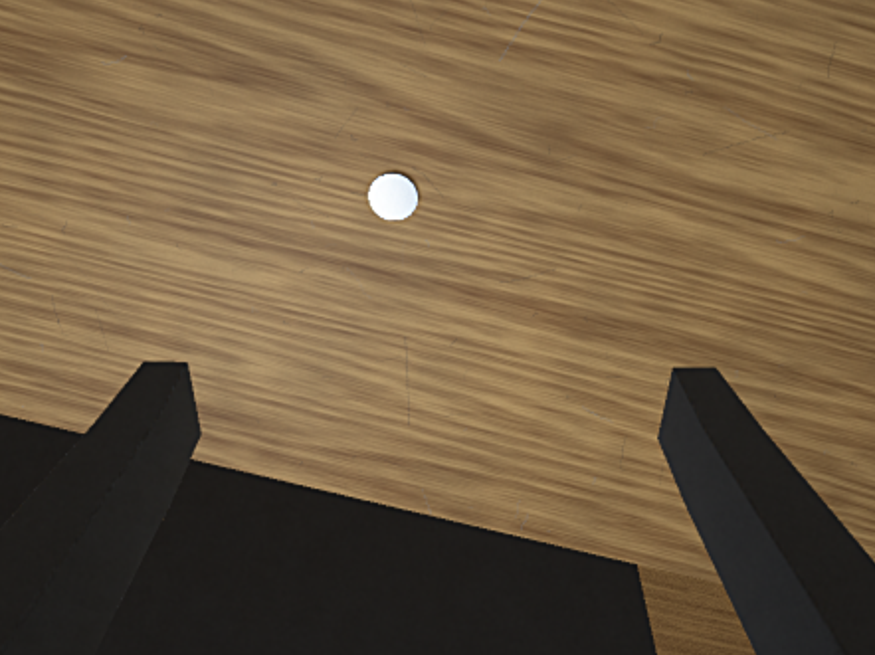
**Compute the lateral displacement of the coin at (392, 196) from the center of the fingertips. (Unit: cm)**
left by 1.9 cm

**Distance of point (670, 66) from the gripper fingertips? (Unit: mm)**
about 209 mm

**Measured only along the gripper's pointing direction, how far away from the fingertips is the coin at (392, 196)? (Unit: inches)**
about 7.3 in

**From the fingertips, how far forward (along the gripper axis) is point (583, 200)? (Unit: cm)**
about 18.1 cm

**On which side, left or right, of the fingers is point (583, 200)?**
right

